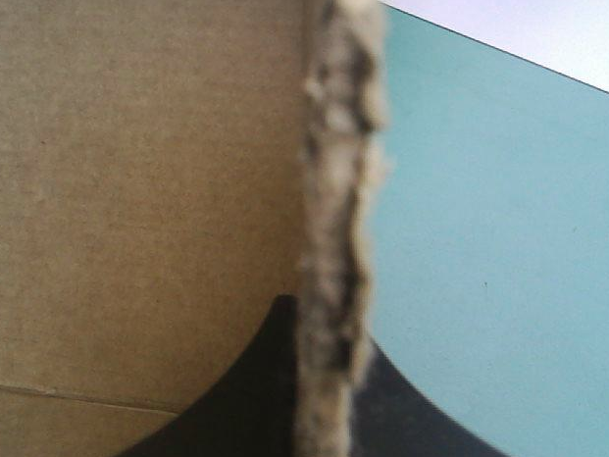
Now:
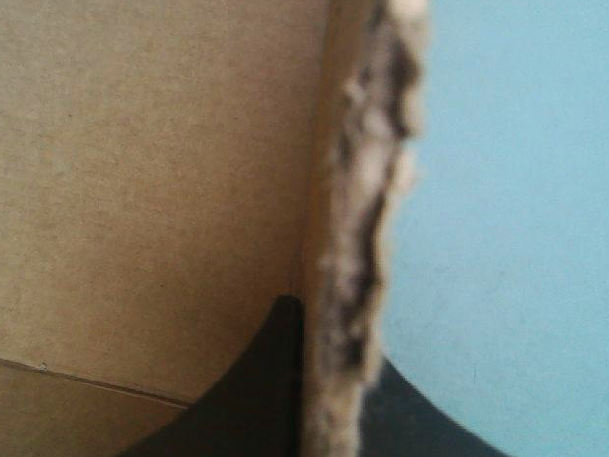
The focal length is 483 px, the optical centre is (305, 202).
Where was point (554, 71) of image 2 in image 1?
[380, 211]
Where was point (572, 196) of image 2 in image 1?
[399, 292]
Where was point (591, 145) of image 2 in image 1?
[409, 257]
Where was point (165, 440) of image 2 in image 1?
on the gripper
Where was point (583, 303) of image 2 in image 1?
[415, 370]
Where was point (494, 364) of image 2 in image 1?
hidden
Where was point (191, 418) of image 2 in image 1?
on the gripper
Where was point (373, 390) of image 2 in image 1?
on the gripper
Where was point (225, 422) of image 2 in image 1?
on the gripper
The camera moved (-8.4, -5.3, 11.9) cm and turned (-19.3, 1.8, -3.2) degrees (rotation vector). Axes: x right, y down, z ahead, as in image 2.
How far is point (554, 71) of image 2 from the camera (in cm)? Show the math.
In image 1: (380, 211)
Lens distortion: small
Corrected for the turn = (380, 211) rotated by (19.3, -1.8, 3.2) degrees = (372, 47)
Parallax in x = 372 − 554 = -182 px
Pixels from centre = 372 − 305 = 67 px
Depth = (focal length × move right − pixels from centre × move ahead) / parallax = (483 × (-8.4) − 67 × 11.9) / (-182) = (-4057.2 − 797.3) / (-182) = -4854.5 / (-182) = 26.7 cm
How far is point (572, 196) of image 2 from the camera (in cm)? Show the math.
In image 1: (399, 292)
Lens distortion: small
Corrected for the turn = (399, 292) rotated by (19.3, -1.8, 3.2) degrees = (382, 132)
Parallax in x = 382 − 572 = -190 px
Pixels from centre = 382 − 305 = 77 px
Depth = (focal length × move right − pixels from centre × move ahead) / parallax = (483 × (-8.4) − 77 × 11.9) / (-190) = (-4057.2 − 916.3) / (-190) = -4973.5 / (-190) = 26.2 cm
